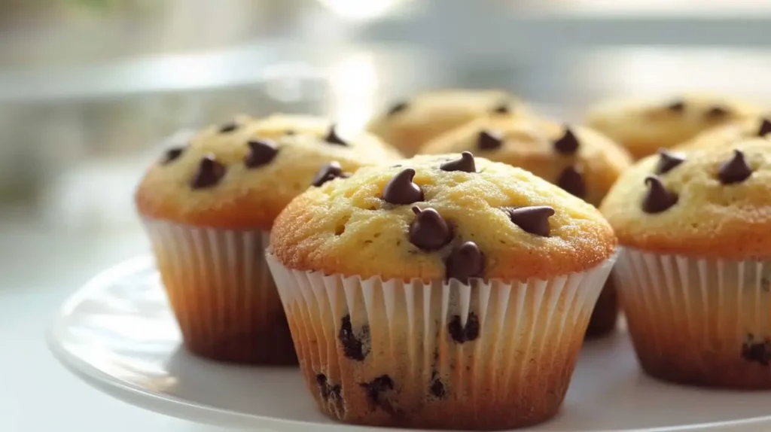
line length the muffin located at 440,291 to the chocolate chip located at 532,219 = 25 mm.
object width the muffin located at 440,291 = 67 mm.
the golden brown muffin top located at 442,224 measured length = 70 mm.
